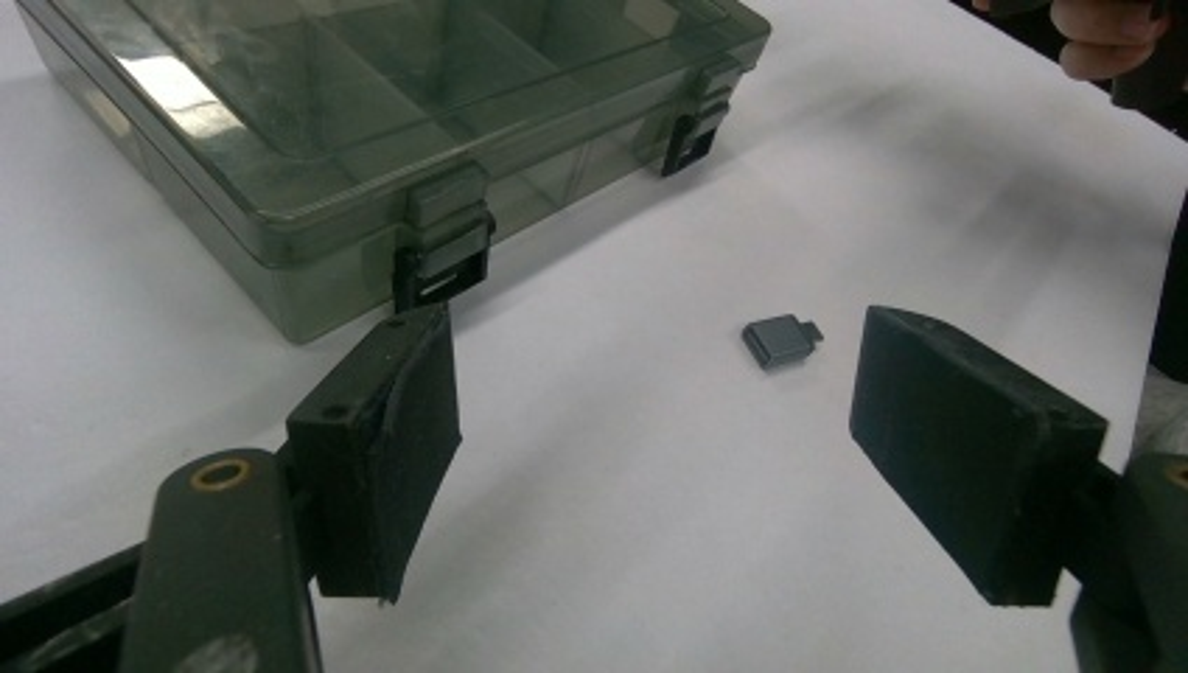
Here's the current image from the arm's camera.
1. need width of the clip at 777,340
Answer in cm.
Something like 1.6 cm.
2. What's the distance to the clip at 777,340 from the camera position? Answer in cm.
Around 18.8 cm.
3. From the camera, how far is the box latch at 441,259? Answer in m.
Its depth is about 0.146 m.
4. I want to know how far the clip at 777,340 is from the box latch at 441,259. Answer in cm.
Approximately 10.4 cm.
